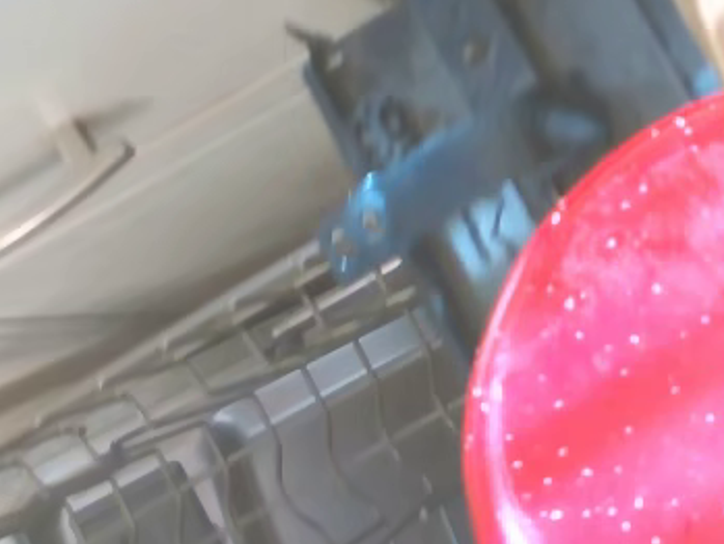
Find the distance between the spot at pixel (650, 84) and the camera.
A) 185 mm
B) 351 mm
B
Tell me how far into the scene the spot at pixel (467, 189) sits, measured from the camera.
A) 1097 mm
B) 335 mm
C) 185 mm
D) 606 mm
B
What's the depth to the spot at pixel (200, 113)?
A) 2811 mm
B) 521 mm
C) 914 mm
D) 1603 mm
B
